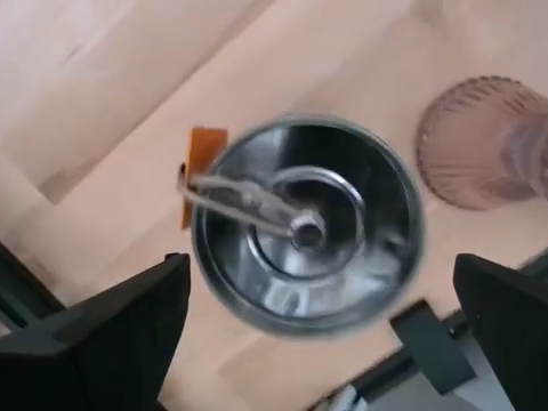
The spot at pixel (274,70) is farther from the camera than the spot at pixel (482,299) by 4 inches.
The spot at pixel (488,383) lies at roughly 9 inches from the camera.
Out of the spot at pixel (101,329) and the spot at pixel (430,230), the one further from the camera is the spot at pixel (430,230).
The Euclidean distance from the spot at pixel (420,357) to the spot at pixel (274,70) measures 7 inches.
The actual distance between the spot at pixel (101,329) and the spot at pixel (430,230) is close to 7 inches.
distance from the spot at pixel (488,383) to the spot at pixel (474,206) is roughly 5 inches
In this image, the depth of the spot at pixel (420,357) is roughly 8 inches.
